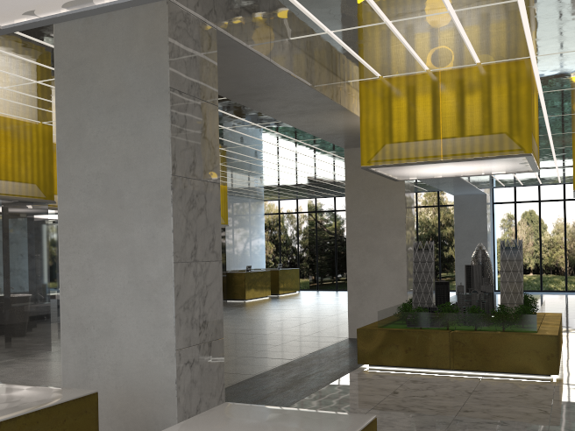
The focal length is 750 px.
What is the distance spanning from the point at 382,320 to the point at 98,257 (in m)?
8.81

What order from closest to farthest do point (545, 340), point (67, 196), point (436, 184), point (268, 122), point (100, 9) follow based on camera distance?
point (100, 9) → point (67, 196) → point (545, 340) → point (268, 122) → point (436, 184)

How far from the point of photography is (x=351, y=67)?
14709 millimetres

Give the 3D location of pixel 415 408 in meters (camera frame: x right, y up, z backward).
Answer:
(1.92, -3.00, -12.08)

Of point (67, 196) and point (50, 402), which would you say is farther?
point (67, 196)

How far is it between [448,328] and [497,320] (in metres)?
0.91

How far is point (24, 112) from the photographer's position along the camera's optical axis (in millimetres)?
16988

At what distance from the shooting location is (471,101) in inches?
602

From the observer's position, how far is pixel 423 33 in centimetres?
1282

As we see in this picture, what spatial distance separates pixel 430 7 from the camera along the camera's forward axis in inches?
452

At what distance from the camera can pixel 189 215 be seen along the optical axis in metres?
8.89

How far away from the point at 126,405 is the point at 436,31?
7.83 meters

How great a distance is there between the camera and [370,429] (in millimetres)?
5875

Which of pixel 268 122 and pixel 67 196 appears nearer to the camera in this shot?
pixel 67 196

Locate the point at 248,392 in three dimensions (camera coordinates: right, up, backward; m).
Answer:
(-0.69, -3.12, -13.23)

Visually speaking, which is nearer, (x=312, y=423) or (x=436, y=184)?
(x=312, y=423)

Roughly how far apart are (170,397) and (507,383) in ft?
26.7

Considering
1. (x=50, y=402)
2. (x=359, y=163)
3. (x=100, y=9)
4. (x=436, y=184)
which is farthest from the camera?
(x=436, y=184)

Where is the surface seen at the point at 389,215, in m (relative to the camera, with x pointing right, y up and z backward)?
(2.71, -0.01, -21.66)

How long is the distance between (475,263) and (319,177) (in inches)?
658

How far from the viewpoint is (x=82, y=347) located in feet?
28.8

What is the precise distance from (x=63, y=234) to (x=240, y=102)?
6512mm

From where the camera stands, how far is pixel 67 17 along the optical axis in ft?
16.8
